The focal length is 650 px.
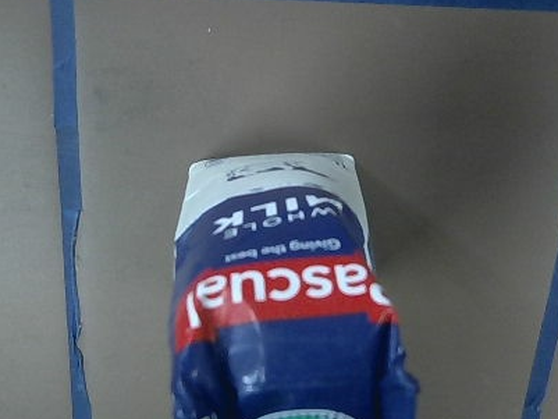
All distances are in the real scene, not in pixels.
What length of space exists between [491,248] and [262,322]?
0.684ft

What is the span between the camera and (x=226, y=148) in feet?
0.96

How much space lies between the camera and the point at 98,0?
0.891 ft

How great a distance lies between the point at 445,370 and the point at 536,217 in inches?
3.57

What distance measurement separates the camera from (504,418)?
34.5 centimetres

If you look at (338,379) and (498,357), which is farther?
(498,357)

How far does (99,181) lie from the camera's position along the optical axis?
0.974 feet

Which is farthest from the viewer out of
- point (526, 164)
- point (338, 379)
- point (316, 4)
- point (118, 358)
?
point (118, 358)

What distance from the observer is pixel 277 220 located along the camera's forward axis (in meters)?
0.16

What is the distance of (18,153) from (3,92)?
0.091 feet

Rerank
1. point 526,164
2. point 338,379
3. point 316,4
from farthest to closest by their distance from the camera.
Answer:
point 526,164, point 316,4, point 338,379

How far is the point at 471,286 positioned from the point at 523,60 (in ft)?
0.36

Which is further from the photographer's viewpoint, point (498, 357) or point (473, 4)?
point (498, 357)

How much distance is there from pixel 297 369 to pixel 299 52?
7.14 inches

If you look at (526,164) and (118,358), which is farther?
(118,358)

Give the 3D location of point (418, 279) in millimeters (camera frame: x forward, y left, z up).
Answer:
(317, -68, -34)

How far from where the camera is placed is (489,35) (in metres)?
0.28

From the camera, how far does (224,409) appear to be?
0.422ft

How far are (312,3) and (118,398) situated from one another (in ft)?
0.71

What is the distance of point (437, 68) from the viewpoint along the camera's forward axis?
0.28 m

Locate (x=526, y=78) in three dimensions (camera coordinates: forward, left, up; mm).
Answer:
(288, -109, 57)

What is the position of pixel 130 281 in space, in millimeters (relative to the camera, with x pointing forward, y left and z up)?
(313, 73, -35)

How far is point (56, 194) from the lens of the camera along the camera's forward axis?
11.74 inches
